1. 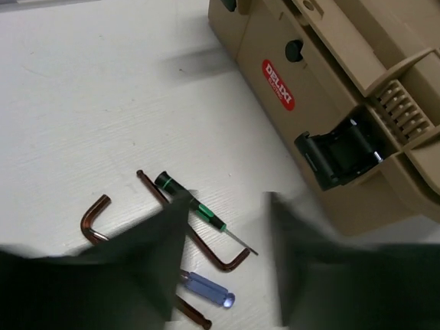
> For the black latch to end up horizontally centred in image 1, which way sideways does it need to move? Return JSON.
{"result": "left"}
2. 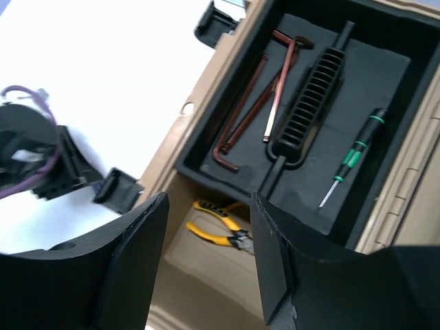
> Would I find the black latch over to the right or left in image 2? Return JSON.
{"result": "left"}
